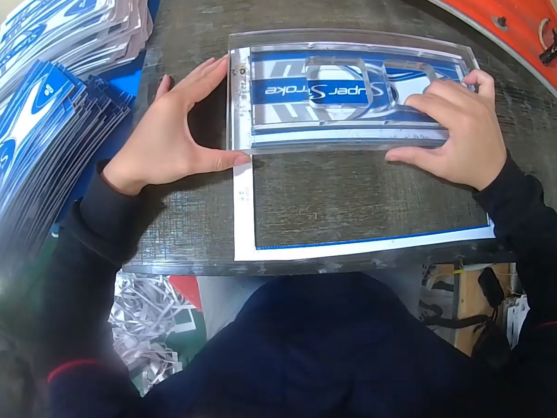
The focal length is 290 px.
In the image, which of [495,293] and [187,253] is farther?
[495,293]

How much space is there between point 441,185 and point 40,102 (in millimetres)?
467

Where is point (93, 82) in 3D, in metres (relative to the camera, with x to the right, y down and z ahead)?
(-0.258, -0.181, 0.310)

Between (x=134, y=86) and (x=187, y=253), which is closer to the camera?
(x=187, y=253)

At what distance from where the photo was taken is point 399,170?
28.1 cm

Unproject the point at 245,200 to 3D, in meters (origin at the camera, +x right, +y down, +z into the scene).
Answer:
(-0.032, -0.008, 0.277)

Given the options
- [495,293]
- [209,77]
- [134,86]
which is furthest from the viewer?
[495,293]

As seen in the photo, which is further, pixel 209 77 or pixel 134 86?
pixel 134 86

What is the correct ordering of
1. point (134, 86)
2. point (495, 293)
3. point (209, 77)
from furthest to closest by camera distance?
point (495, 293), point (134, 86), point (209, 77)

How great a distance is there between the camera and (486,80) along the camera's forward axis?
20.0cm

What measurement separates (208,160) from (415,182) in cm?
21.2

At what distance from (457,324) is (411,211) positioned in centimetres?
52.5

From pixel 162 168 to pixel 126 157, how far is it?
4.1 centimetres

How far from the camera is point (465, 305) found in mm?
565

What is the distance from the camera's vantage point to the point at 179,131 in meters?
0.239

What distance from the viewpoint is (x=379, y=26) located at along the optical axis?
316 mm

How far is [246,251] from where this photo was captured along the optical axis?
0.269 m

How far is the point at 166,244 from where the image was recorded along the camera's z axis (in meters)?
0.269

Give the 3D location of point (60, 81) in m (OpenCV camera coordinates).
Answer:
(-0.248, -0.149, 0.230)

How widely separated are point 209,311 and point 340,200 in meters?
0.391

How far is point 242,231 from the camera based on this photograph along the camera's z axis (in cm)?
27.1

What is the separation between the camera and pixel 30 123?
221 millimetres

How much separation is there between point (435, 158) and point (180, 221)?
0.261 metres
